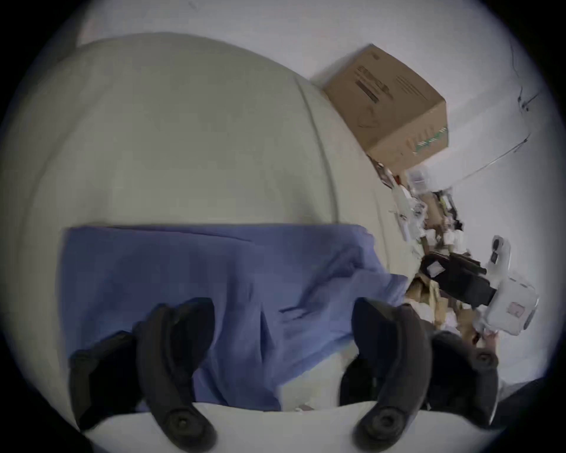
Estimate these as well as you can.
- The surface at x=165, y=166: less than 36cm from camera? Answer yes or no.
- Yes.
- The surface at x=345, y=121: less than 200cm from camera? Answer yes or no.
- Yes.
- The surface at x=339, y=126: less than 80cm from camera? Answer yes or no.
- Yes.
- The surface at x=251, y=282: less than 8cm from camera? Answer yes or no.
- No.
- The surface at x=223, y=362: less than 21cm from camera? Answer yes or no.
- Yes.
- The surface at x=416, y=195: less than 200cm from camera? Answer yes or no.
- Yes.
